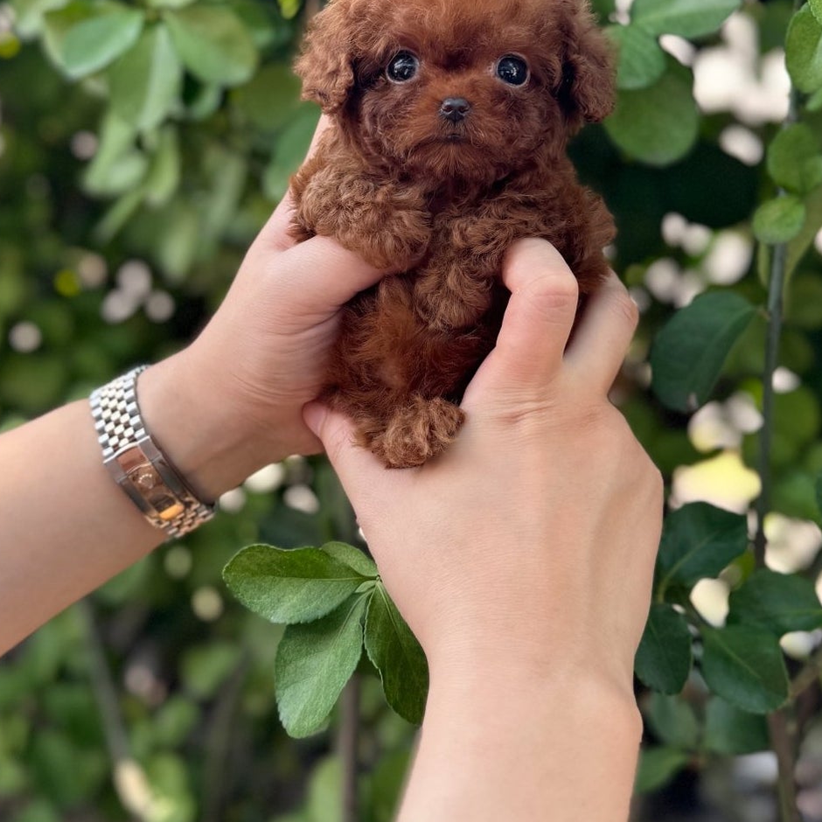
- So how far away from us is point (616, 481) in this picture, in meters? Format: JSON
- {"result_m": 0.472}
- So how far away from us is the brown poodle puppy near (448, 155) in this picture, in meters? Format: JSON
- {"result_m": 0.461}
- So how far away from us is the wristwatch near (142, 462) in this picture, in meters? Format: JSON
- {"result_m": 0.559}
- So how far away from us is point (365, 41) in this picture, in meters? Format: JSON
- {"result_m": 0.466}
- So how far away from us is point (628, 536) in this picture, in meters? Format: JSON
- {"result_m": 0.473}
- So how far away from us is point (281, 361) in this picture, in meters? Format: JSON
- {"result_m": 0.509}
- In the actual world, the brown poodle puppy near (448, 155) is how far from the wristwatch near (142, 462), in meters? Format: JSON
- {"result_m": 0.170}
